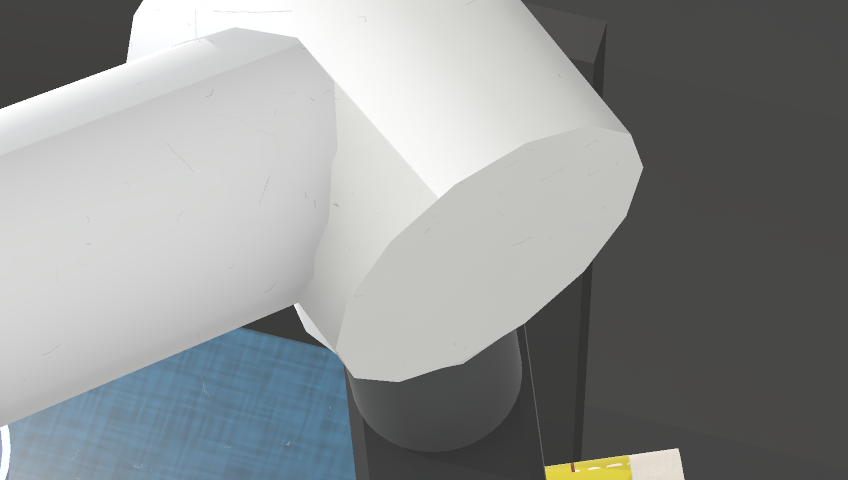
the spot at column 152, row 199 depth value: 0.8 m.
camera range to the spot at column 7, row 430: 1.3 m.
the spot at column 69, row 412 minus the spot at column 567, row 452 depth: -0.2 m.
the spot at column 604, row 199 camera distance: 0.8 m.
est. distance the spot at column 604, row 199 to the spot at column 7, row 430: 0.5 m.
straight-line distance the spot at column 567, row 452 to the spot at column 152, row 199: 0.9 m.
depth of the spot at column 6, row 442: 1.3 m.
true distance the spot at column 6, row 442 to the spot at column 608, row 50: 1.0 m.
